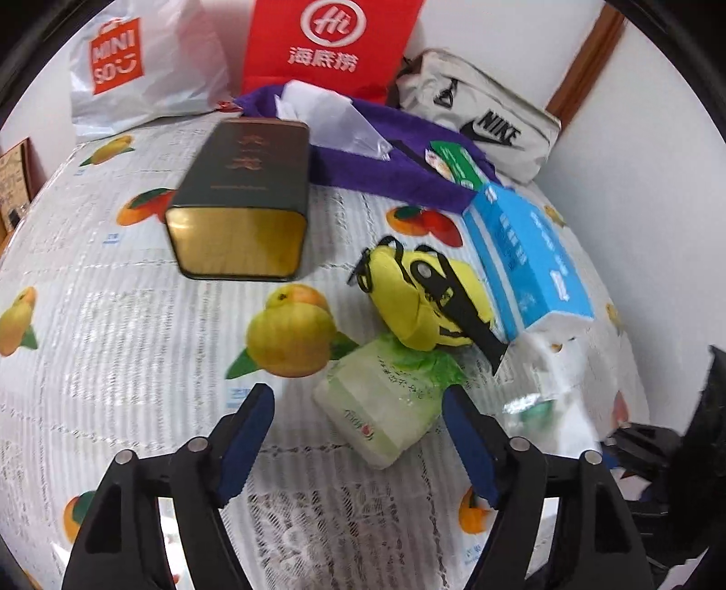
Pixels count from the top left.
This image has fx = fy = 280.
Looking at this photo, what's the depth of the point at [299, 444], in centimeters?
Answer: 13.0
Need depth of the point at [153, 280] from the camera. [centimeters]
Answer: 14.8
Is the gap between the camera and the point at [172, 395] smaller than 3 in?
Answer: No
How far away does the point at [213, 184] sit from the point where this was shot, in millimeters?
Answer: 120
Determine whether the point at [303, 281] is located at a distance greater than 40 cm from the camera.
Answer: No
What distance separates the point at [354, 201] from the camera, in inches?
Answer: 9.5
